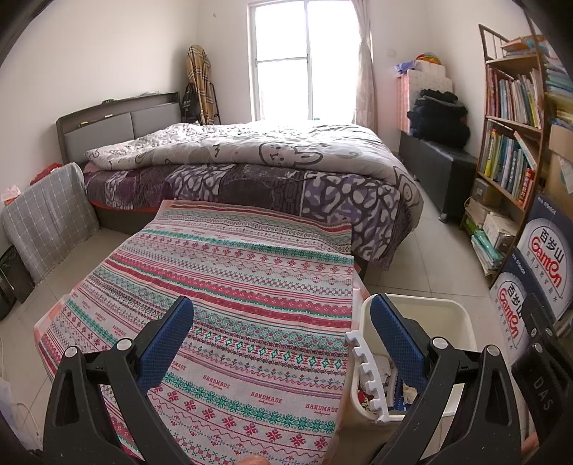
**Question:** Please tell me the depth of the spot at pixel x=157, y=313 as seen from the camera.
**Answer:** 33.4 cm

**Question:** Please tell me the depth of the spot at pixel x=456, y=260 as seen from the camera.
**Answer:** 77.5 cm

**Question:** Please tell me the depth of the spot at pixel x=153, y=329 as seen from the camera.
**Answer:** 7.3 cm

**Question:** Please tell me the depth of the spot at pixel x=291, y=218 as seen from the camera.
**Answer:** 59.4 cm

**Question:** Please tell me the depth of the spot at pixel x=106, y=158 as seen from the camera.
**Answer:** 104.3 cm

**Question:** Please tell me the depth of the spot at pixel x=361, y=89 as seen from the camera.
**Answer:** 181.0 cm

